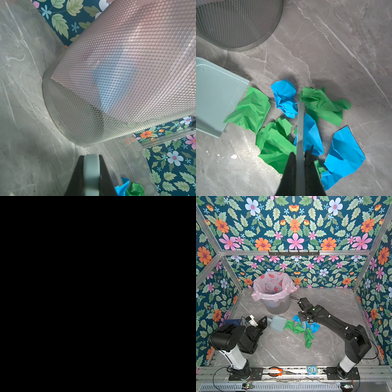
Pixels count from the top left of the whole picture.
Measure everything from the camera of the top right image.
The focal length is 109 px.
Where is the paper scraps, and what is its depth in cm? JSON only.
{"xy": [250, 110], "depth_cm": 23.5}
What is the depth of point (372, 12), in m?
0.246
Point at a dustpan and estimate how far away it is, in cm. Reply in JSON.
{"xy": [201, 94], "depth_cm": 22.6}
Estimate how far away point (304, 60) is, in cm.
24.5
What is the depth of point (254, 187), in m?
0.227
